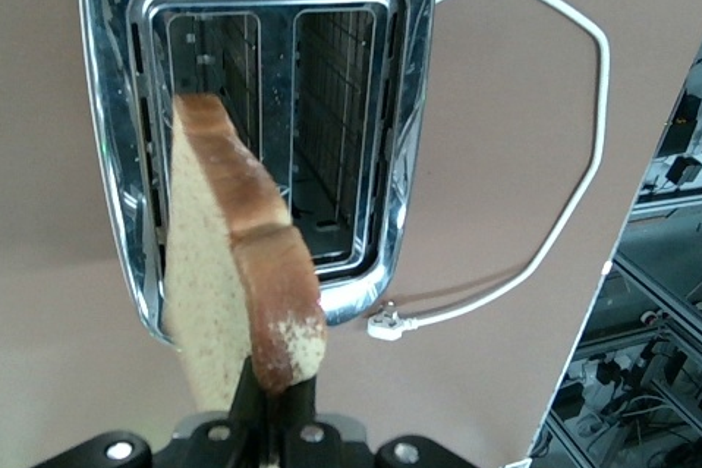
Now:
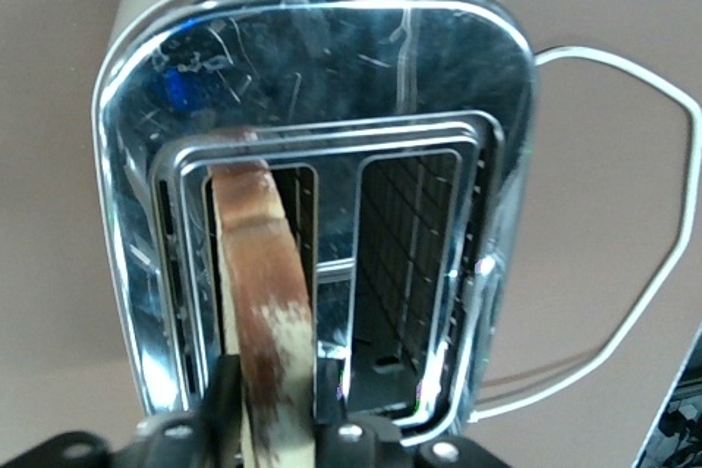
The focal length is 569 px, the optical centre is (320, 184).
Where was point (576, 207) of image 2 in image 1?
[500, 126]
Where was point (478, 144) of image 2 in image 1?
[390, 7]
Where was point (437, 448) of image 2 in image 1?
on the gripper
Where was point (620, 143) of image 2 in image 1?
[537, 67]
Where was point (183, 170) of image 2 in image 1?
[151, 14]
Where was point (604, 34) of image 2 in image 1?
out of view
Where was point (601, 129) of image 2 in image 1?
[520, 53]
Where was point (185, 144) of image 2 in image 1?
out of view
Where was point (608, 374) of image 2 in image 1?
[535, 289]
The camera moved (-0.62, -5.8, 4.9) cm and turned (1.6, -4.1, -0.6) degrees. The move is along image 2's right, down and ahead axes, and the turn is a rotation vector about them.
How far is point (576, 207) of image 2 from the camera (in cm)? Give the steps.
Match in image 1: (500, 126)
Lens distortion: small
Without the rotation = (500, 126) rotated by (-1.6, 4.1, 0.6) degrees = (546, 143)
Parallax in y = 143 - 207 = -64 px
Pixels from centre = 143 - 184 = -41 px
Depth = (focal length · move down - pixels from centre · move ahead) / parallax = (569 · (-5.8) - (-41) · 4.9) / (-64) = (-3300.2 - (-200.9)) / (-64) = -3099.3 / (-64) = 48.4 cm
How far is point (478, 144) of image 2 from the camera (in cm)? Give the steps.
Match in image 1: (390, 7)
Lens distortion: small
Without the rotation = (390, 7) rotated by (-1.6, 4.1, 0.6) degrees = (433, 23)
Parallax in y = 23 - 144 = -121 px
Pixels from centre = 23 - 184 = -161 px
Depth = (focal length · move down - pixels from centre · move ahead) / parallax = (569 · (-5.8) - (-161) · 4.9) / (-121) = (-3300.2 - (-788.9)) / (-121) = -2511.3 / (-121) = 20.8 cm
